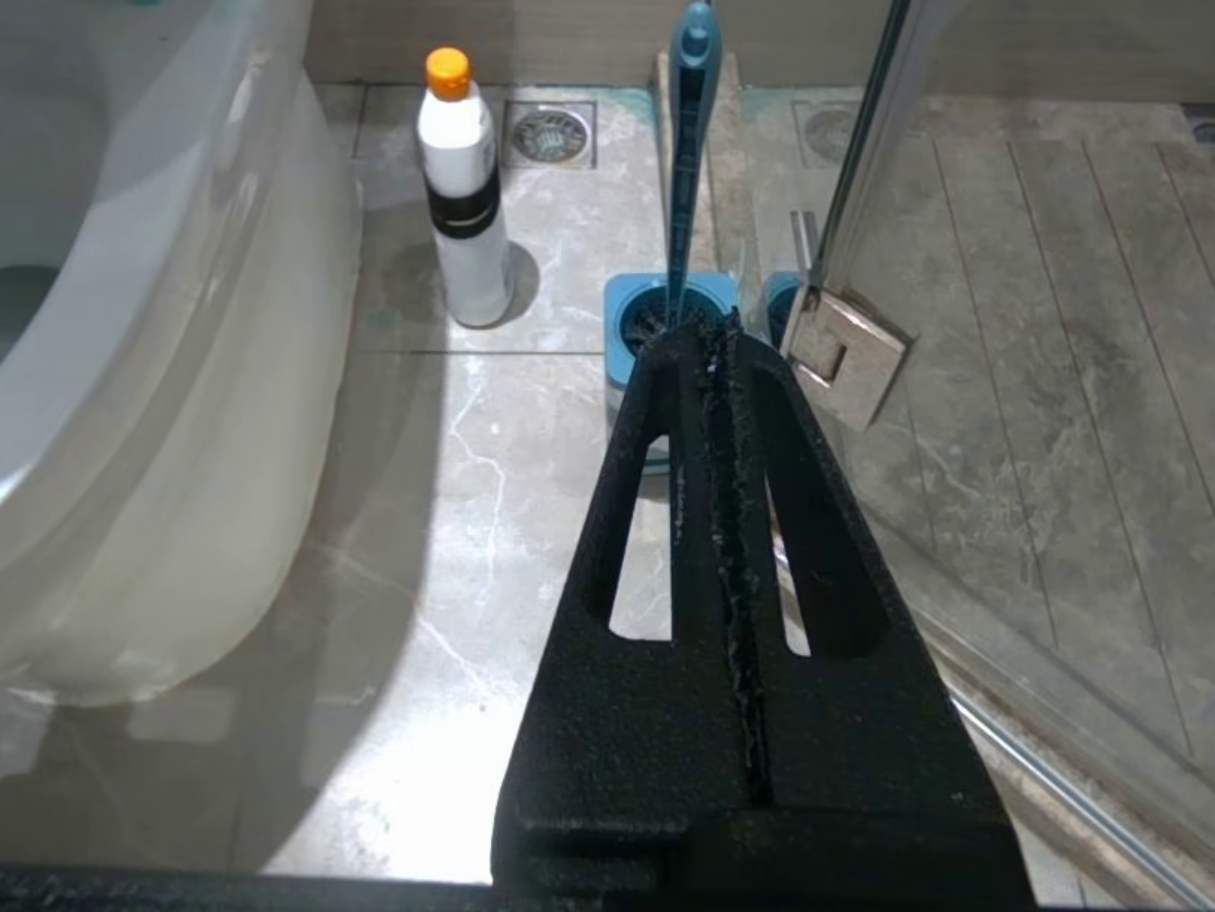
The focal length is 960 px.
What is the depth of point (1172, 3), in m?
0.298
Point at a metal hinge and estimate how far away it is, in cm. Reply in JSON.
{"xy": [844, 353], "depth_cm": 49.3}
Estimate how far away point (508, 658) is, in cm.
69.5
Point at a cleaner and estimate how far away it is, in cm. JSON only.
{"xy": [453, 117], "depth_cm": 66.4}
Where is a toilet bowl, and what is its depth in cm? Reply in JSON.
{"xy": [8, 218], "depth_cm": 61.4}
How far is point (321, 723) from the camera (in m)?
0.680
